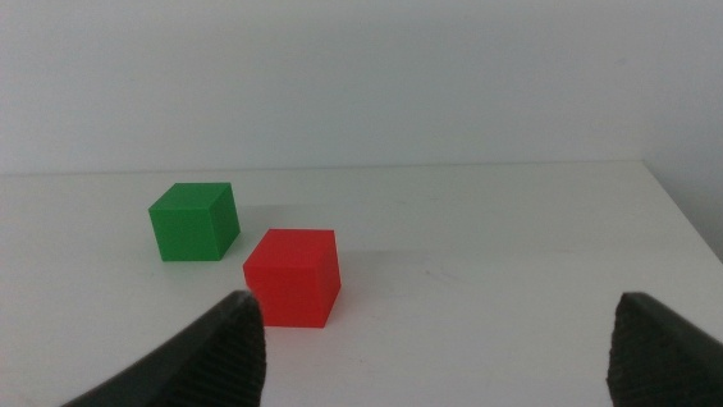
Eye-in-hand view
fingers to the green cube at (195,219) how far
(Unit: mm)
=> 401
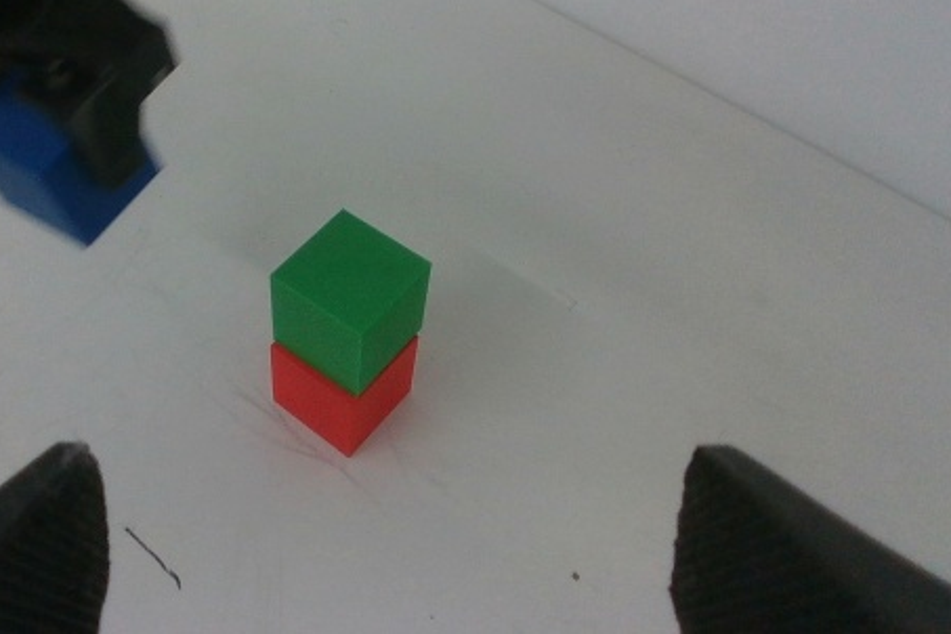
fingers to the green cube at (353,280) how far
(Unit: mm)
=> 282
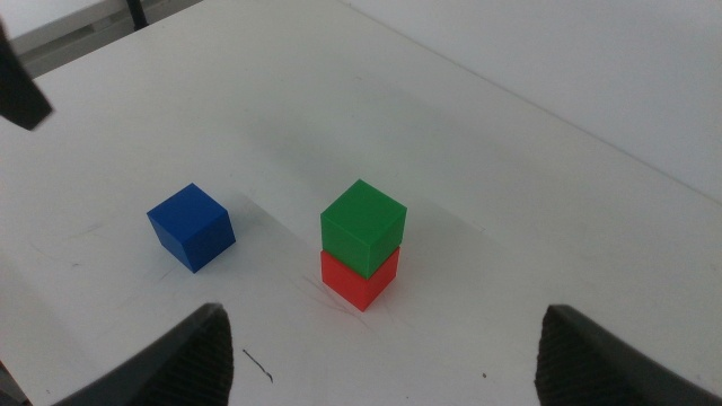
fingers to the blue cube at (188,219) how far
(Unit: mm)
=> 374
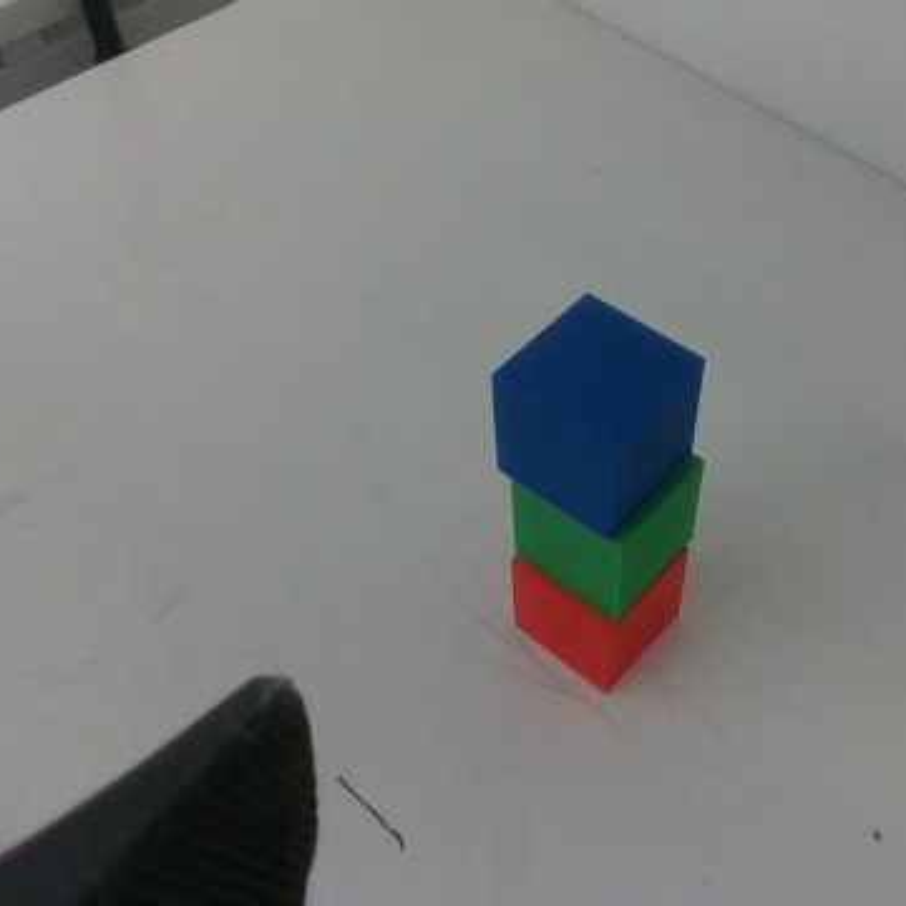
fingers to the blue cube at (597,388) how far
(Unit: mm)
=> 248
